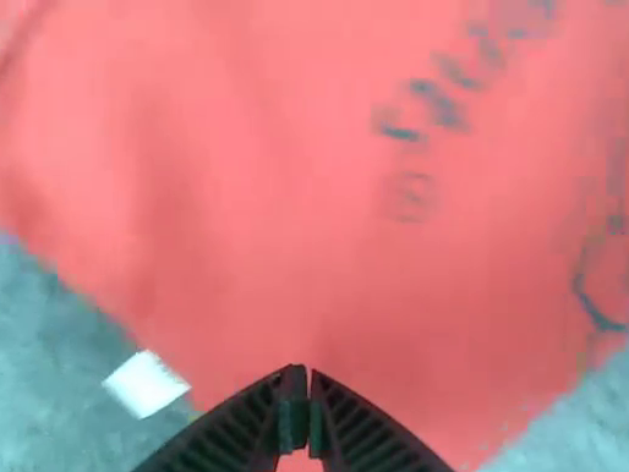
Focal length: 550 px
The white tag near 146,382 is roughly eighteen millimetres across.
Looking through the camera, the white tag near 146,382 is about one hundred sixty-five millimetres away.
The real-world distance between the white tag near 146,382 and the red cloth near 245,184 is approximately sixty-seven millimetres.
